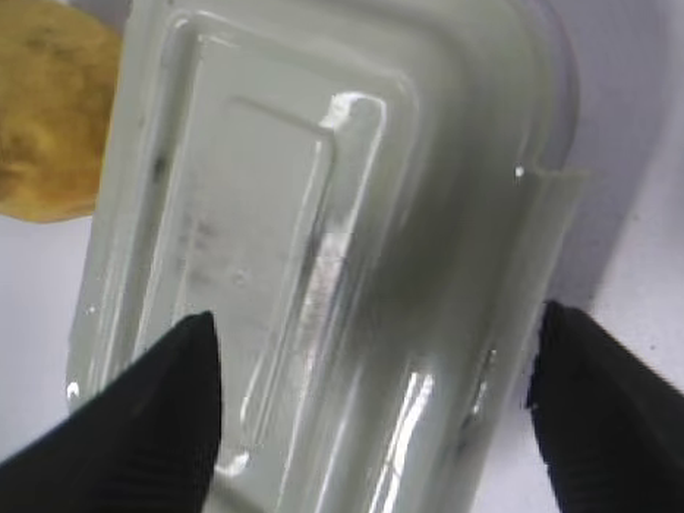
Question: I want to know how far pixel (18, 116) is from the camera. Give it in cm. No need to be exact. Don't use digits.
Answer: Twenty centimetres.

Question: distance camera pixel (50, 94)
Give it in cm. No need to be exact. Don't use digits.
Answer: Twenty centimetres.

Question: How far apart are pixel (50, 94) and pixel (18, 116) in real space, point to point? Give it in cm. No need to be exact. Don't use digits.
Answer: One centimetre.

